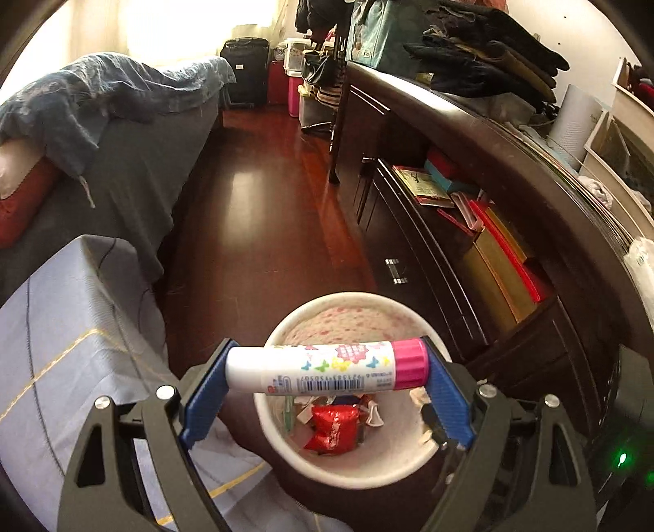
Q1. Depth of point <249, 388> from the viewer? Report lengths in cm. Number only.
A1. 9.3

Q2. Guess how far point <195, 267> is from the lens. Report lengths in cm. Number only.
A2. 78.7

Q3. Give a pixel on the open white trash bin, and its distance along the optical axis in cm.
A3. <360, 481>, 16.7 centimetres

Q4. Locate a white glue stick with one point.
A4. <311, 368>

